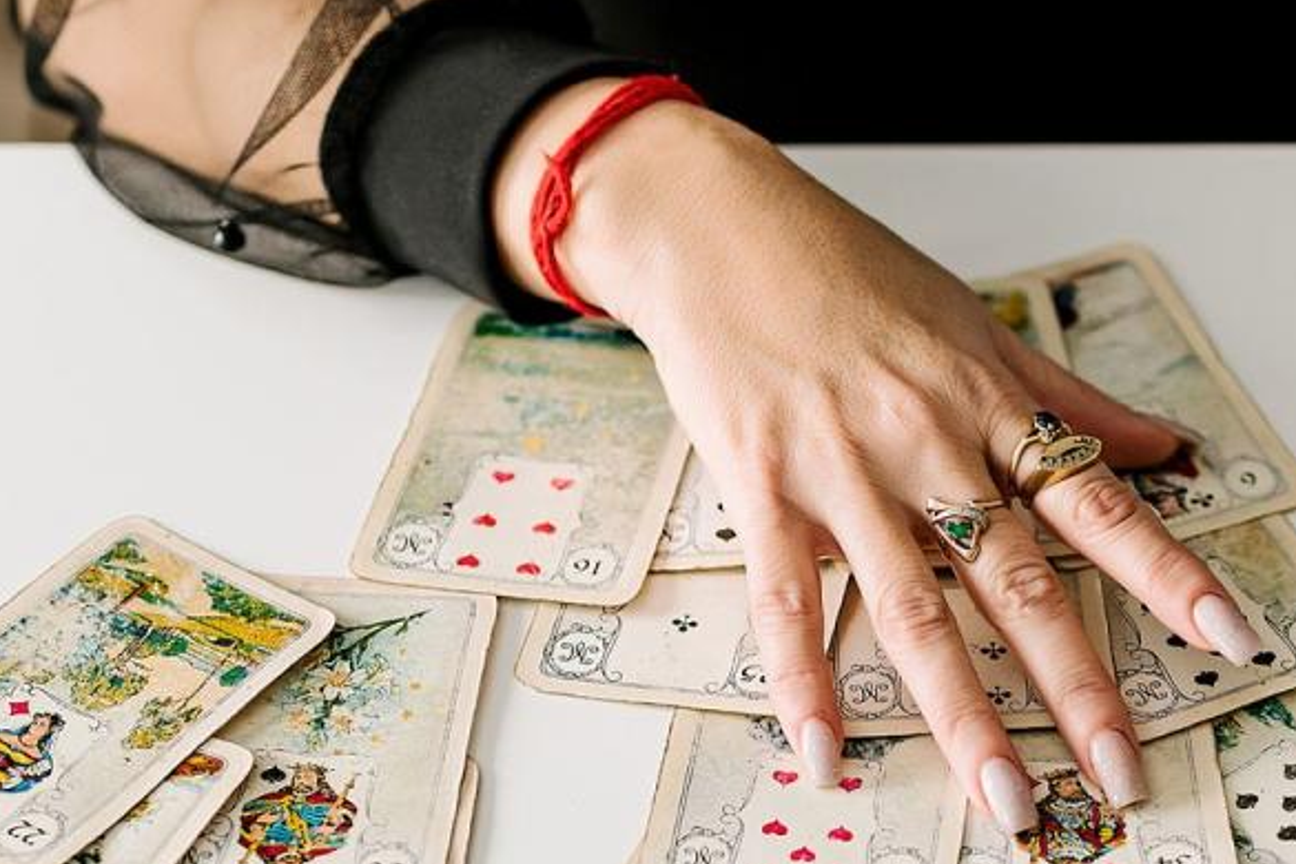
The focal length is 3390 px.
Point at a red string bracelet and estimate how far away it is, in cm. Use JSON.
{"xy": [566, 173], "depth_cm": 72.8}
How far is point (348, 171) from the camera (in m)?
0.747
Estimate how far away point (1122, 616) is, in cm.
70.0
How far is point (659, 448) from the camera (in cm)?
73.0
